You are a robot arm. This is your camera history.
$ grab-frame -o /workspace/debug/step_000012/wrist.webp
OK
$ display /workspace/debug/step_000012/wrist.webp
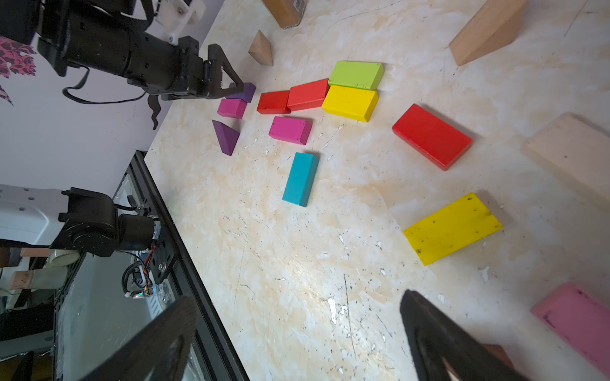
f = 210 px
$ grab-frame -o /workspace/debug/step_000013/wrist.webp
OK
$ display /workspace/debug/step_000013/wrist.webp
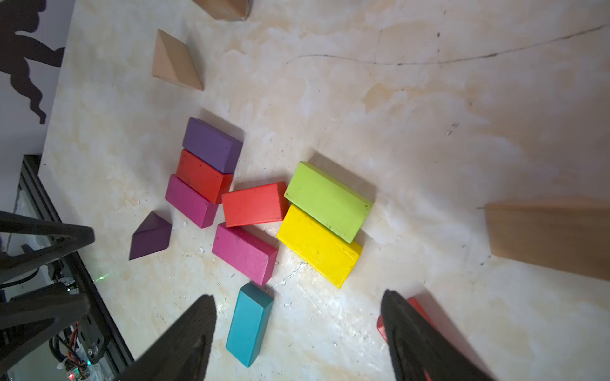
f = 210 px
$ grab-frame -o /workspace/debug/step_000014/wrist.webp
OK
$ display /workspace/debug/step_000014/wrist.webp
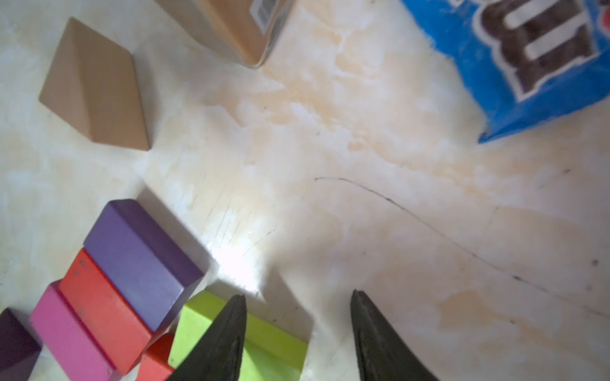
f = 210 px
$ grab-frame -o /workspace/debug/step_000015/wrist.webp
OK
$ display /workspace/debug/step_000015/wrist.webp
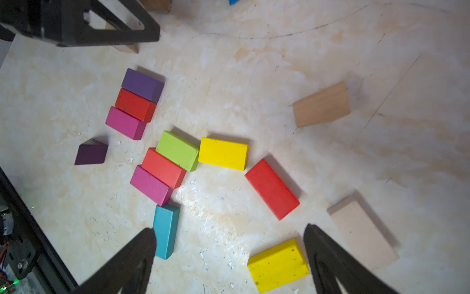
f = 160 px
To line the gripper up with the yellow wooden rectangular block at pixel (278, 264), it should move 0.054m to the right and 0.107m down.
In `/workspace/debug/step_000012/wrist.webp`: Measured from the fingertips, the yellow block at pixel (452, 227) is 0.147m away.
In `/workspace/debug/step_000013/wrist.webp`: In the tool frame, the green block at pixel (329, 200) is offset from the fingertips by 0.022m to the right, 0.008m up and 0.072m forward.
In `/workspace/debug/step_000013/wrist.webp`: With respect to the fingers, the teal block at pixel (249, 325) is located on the left.
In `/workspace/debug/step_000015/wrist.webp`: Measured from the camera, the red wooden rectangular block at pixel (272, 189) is 0.188m away.
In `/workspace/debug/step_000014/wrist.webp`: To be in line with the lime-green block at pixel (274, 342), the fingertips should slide 0.012m to the left.
